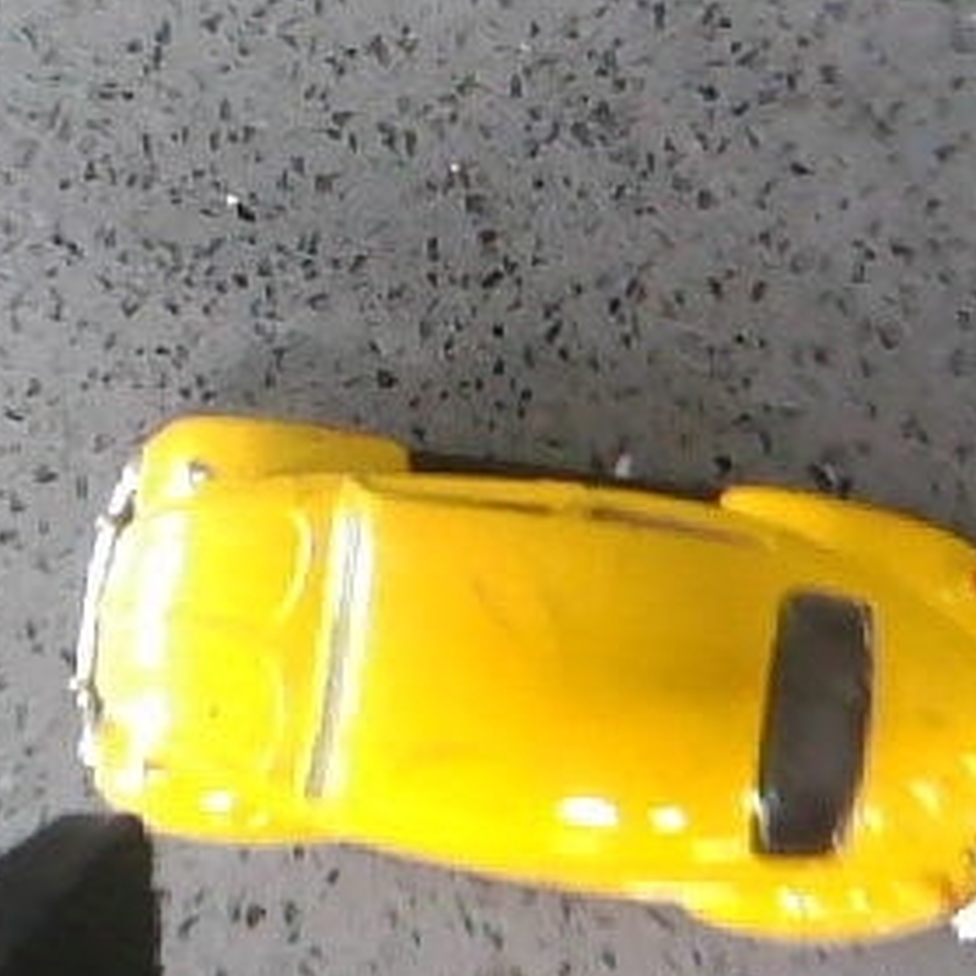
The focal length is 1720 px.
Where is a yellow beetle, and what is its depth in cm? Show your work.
Location: (757, 704)
Edge pixels: (533, 879), (600, 479)
Span in the image = sqrt((600 - 533)^2 + (879 - 479)^2) = 406 px
True span ≈ 4.1 cm
Distance = focal length * true span / span in the image = 1720 * 4.1 / 406 = 17.4 cm
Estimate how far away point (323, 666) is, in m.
0.18
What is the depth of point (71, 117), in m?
0.23
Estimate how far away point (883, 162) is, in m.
0.21
